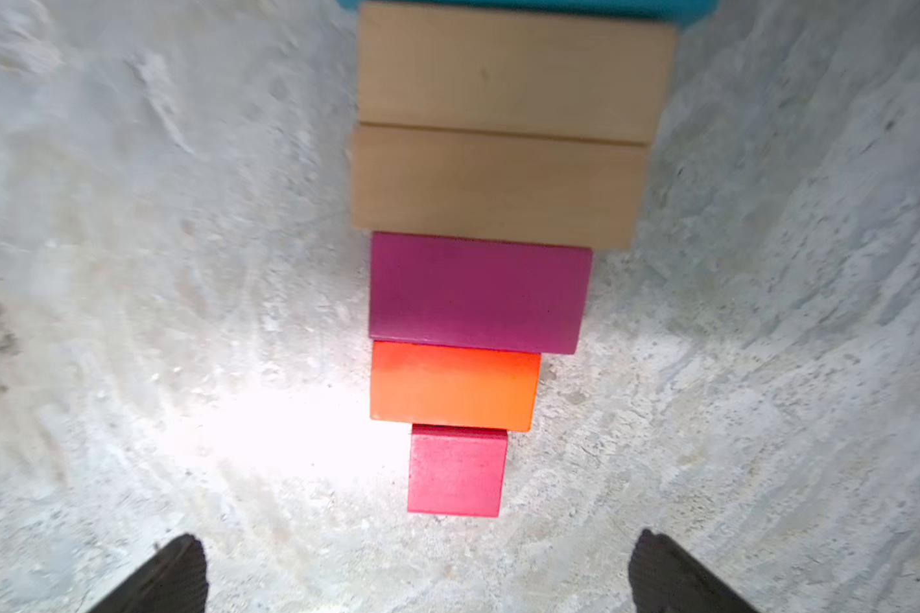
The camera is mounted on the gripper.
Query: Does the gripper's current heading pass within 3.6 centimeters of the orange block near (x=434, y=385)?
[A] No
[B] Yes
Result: [B]
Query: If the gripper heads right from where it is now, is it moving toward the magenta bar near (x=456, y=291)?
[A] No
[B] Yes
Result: [B]
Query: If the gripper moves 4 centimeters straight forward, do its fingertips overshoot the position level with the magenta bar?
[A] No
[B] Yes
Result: [A]
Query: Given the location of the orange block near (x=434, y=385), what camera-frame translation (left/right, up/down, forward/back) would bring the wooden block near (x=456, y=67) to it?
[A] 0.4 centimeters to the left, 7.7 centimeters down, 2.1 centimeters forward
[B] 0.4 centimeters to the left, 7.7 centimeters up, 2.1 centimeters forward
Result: [A]
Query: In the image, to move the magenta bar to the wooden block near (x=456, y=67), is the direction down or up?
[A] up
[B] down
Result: [A]
